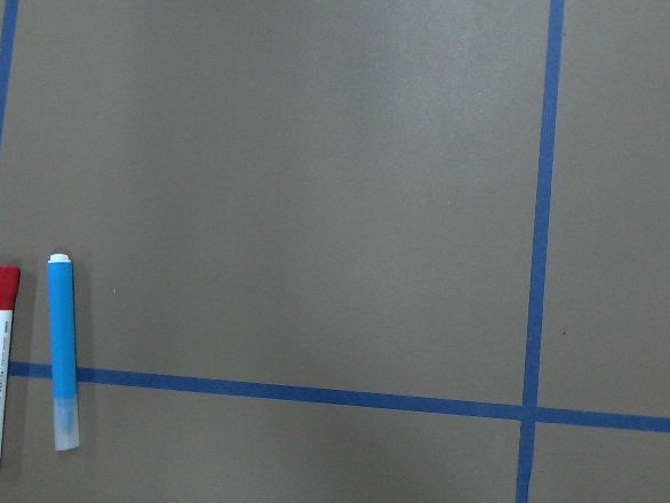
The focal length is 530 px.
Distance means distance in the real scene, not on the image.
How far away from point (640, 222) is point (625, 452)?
0.521ft

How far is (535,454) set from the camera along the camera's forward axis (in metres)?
0.361

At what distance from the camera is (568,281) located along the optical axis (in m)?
0.367

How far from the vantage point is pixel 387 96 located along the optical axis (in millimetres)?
378

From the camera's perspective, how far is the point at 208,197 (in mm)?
378

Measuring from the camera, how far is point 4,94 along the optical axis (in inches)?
15.21

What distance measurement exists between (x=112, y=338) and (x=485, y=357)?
0.858ft

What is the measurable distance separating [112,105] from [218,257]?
5.36 inches

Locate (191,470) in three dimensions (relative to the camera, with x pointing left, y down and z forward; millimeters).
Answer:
(99, 152, 367)

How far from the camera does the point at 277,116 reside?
1.245ft

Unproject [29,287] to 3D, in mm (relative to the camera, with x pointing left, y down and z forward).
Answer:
(218, 26, 377)

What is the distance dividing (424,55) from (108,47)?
231 millimetres

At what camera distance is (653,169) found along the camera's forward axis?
36.9 centimetres

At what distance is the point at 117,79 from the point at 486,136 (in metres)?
0.270

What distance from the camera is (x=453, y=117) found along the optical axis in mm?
375

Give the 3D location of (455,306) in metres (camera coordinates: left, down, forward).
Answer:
(-0.084, 0.039, 0.368)

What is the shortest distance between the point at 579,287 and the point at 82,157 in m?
0.365

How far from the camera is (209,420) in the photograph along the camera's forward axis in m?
0.368
